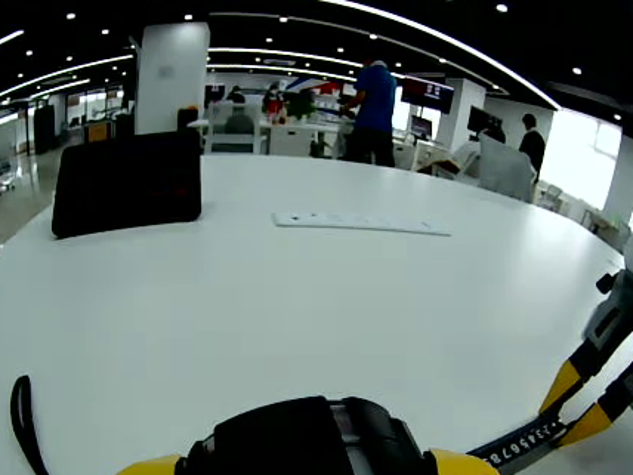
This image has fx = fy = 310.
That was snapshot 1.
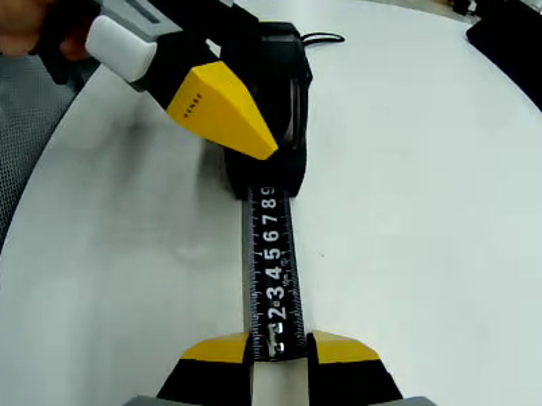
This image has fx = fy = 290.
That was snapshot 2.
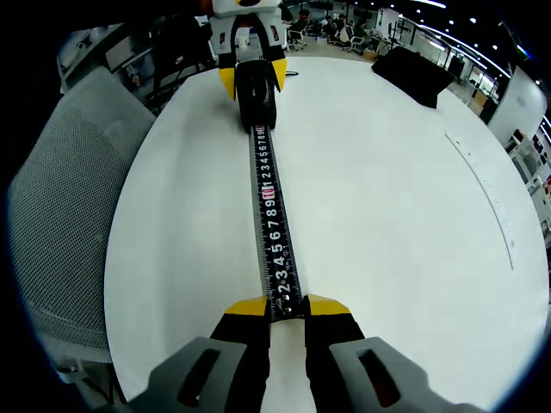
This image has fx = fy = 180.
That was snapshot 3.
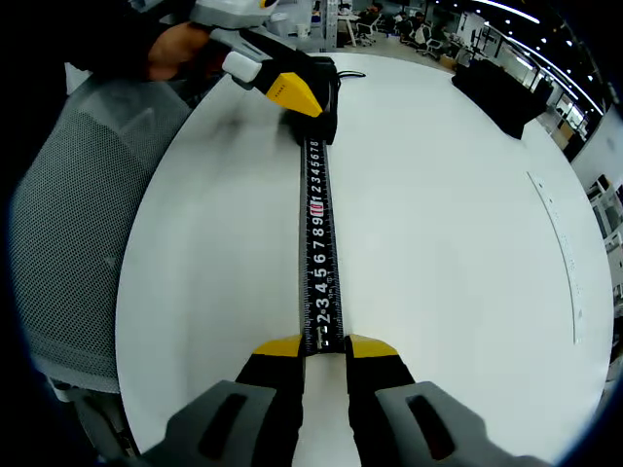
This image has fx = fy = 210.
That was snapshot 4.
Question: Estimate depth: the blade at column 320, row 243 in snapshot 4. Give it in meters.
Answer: Estimated at 0.139 meters.

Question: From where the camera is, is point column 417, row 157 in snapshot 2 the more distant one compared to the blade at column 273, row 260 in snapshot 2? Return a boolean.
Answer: True

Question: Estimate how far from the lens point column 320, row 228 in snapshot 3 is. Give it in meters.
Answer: The depth is 0.152 meters.

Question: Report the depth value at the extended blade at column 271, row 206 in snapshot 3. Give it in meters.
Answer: The depth is 0.149 meters.

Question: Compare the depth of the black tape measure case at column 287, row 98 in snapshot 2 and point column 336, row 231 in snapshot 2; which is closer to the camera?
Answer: Going with the black tape measure case at column 287, row 98 in snapshot 2.

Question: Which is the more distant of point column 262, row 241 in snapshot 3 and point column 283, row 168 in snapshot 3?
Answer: The farther one is point column 283, row 168 in snapshot 3.

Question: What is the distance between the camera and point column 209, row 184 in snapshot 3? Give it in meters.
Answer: Roughly 0.179 meters from the viewpoint.

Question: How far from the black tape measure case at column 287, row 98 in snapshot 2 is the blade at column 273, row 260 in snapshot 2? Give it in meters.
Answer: Roughly 0.076 meters in a straight line.

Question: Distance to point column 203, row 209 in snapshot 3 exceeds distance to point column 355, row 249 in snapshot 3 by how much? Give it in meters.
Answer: Roughly 0.023 meters farther from the camera.

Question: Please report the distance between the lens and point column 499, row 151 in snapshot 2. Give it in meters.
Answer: Point column 499, row 151 in snapshot 2 sits about 0.195 meters away.

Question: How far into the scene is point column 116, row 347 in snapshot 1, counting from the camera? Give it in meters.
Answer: The depth is 0.188 meters.

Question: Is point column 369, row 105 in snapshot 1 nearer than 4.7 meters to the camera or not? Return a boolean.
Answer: True

